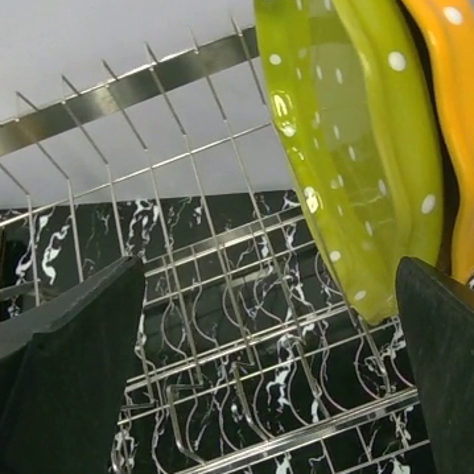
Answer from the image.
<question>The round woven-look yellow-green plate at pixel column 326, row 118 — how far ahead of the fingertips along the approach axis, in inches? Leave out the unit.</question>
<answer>5.4</answer>
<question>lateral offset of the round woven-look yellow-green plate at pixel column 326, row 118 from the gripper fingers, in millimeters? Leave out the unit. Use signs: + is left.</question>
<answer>-31</answer>
